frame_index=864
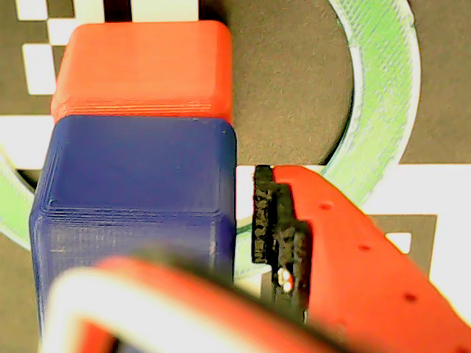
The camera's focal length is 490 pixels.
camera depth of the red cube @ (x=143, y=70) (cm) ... 7.0
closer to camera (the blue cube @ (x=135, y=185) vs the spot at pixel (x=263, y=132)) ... blue cube @ (x=135, y=185)
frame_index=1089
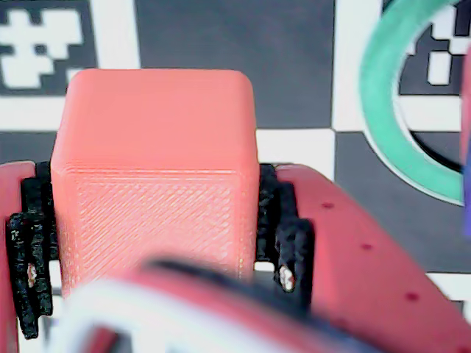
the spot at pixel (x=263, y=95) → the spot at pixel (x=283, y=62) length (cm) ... 1.4
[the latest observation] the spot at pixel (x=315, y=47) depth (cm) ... 16.8
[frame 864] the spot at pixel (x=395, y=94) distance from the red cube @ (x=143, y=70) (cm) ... 4.4
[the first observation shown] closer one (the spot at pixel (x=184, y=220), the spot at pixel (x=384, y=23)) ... spot at pixel (x=184, y=220)
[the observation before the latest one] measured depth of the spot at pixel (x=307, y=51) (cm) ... 8.2
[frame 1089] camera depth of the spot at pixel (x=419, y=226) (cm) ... 19.7
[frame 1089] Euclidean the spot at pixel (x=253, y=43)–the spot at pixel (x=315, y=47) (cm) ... 2.2
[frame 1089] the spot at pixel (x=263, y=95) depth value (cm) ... 17.7
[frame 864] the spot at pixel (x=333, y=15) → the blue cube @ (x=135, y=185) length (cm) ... 4.5
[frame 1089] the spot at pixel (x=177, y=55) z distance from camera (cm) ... 17.4
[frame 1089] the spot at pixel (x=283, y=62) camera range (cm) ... 17.2
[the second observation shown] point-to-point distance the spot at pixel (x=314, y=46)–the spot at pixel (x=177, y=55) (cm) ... 4.9
